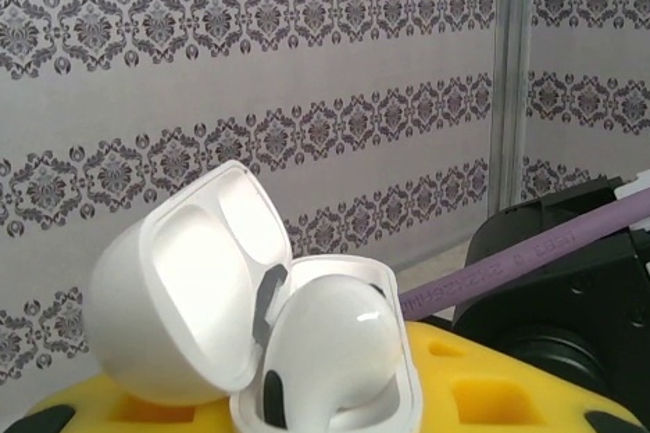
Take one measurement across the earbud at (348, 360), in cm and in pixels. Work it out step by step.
Physical size ≈ 1.5 cm
Opposite edges: (270, 340), (395, 372)
Size in pixels = sqrt((395 - 270)^2 + (372 - 340)^2) = 129 px
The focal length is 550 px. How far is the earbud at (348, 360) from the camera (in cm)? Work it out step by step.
Distance = focal length * physical size / size in pixels = 550 * 1.5 / 129 = 6.4 cm
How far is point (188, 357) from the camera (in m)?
0.052
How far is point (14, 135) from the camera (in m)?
0.454
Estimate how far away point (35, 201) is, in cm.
47.4
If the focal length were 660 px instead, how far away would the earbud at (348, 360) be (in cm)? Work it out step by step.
Distance = focal length * physical size / size in pixels = 660 * 1.5 / 129 = 7.7 cm
